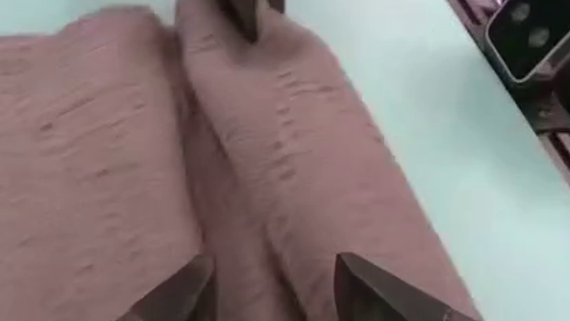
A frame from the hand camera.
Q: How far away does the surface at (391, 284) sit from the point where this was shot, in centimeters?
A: 8.6 cm
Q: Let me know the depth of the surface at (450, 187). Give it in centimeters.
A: 20.1 cm
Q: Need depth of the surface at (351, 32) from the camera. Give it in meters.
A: 0.264 m
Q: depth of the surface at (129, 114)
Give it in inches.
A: 7.2 in
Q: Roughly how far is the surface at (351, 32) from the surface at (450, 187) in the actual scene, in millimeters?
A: 111 mm
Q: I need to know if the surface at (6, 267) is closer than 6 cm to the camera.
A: no
